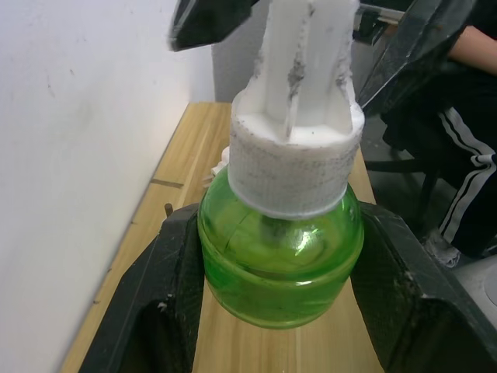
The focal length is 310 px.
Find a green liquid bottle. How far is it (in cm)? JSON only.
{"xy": [276, 272], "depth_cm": 6.4}
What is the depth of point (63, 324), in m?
0.254
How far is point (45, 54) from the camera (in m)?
0.218
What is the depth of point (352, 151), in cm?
5.9
